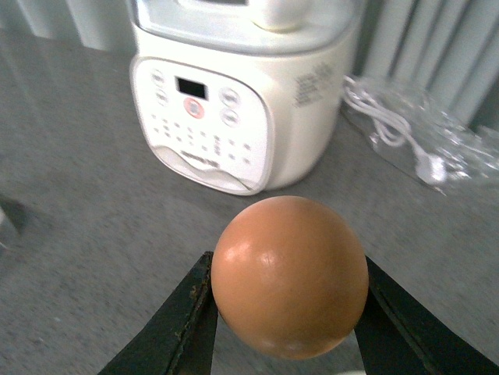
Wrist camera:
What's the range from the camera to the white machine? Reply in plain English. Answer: Somewhere near 240 mm.
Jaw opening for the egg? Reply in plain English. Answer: Probably around 41 mm.
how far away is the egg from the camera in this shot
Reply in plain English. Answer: Close to 72 mm.
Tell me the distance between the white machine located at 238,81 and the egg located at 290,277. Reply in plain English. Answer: Roughly 199 mm.
